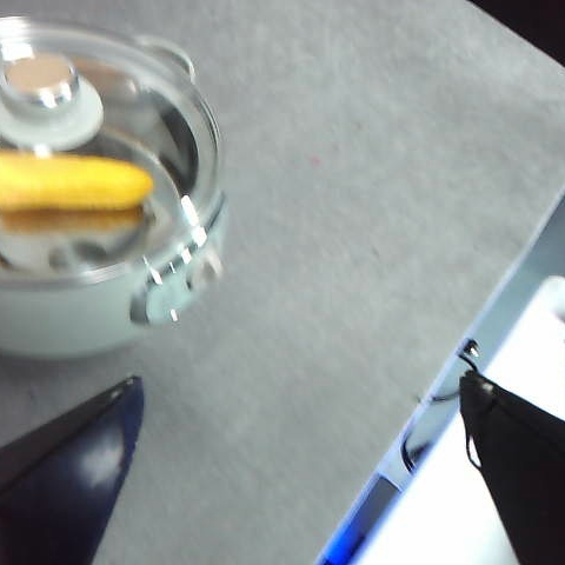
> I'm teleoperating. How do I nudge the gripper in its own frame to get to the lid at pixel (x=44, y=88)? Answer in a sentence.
Move the gripper 15.7 centimetres left, 6.8 centimetres up and 23.3 centimetres forward.
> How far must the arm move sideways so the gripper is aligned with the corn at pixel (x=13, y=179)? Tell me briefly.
20.0 centimetres left or so.
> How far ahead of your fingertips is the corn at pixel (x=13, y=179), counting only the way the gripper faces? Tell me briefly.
Roughly 25.9 centimetres.
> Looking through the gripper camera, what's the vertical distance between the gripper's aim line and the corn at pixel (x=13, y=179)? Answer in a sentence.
Nudge it 0.9 centimetres up.
